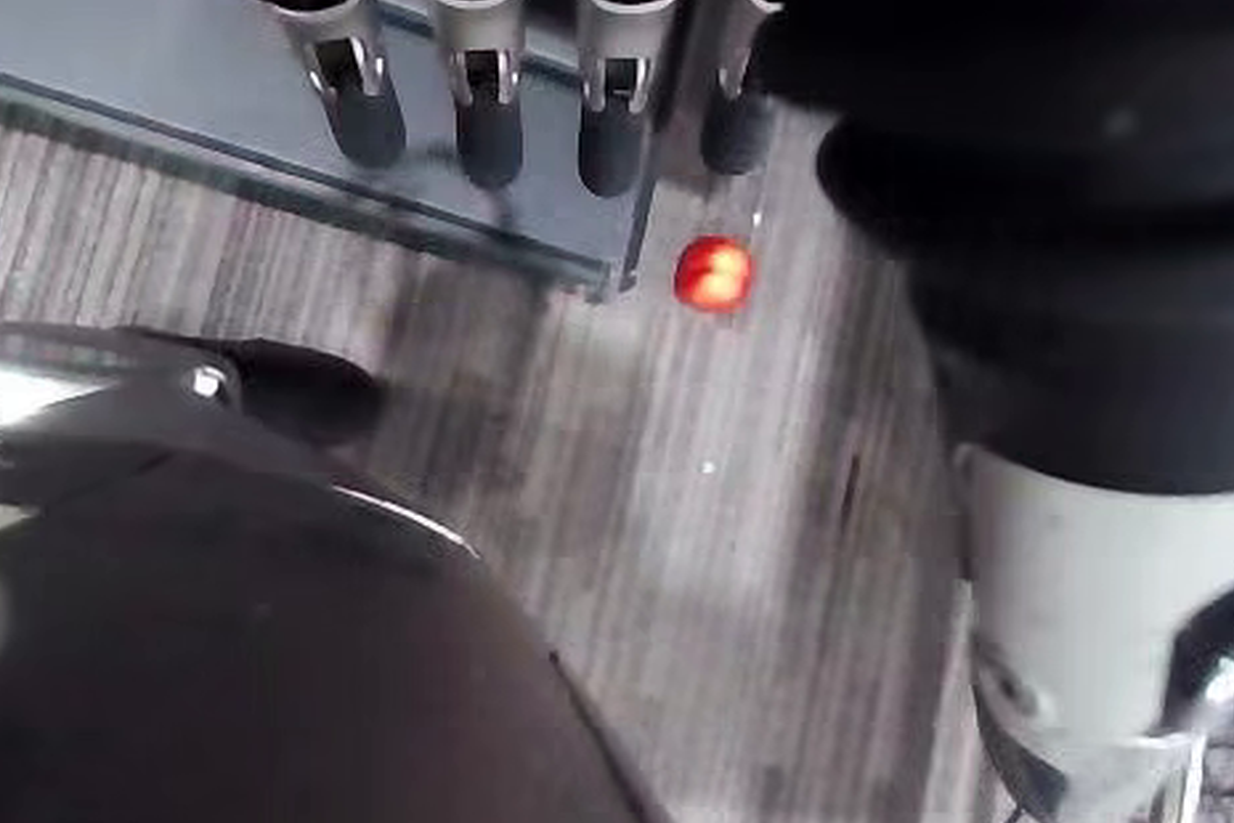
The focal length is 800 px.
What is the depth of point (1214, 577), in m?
0.09
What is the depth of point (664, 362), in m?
0.58
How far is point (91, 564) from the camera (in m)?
0.14
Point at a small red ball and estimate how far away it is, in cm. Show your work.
Pixel: (709, 274)
Endpoints: (675, 273), (752, 273)
Apparent size = 752 − 675 = 77 px
True size ≈ 5.2 cm
Distance = focal length × true size / apparent size = 800 × 5.2 / 77 = 54.0 cm
